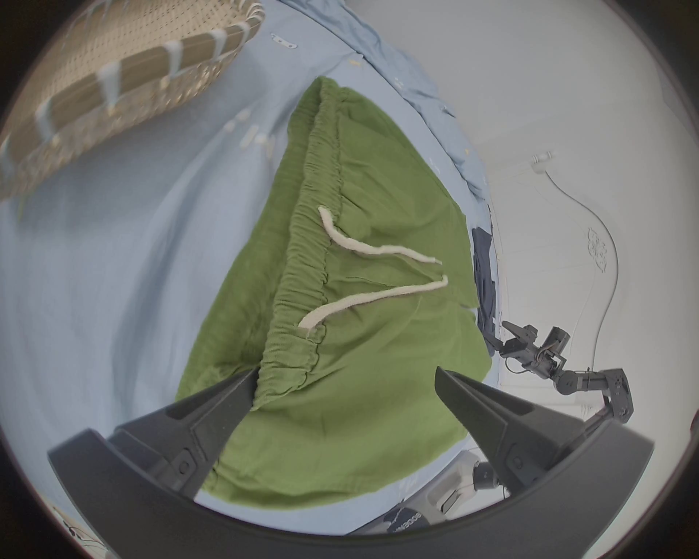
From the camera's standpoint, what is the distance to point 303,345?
10.1cm

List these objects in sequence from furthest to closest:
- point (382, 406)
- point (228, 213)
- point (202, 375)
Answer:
point (382, 406), point (228, 213), point (202, 375)

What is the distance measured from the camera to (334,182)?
0.13 meters

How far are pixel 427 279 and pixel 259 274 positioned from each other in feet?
0.59

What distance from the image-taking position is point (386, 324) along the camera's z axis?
155 mm

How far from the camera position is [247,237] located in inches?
4.41

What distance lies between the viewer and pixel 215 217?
0.325 ft

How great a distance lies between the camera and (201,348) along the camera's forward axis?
86 mm

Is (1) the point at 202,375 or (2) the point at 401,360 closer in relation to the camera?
(1) the point at 202,375

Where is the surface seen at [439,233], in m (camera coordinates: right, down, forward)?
(0.141, -0.073, 0.276)

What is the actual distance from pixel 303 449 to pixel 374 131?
321 millimetres

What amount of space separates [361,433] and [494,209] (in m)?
1.33

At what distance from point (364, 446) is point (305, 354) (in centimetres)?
11.3

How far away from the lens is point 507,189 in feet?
2.94

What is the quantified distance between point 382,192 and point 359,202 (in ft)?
0.16

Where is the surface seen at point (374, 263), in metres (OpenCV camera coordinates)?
(0.021, -0.014, 0.158)

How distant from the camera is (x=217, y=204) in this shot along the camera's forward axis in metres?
0.10

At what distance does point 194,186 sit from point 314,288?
0.10 metres

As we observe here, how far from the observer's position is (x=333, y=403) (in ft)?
0.42

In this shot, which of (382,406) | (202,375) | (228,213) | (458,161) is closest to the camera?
(202,375)

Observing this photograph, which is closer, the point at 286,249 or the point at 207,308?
the point at 207,308

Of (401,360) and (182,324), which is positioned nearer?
(182,324)

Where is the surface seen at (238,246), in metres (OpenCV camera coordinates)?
(-0.070, -0.021, 0.108)
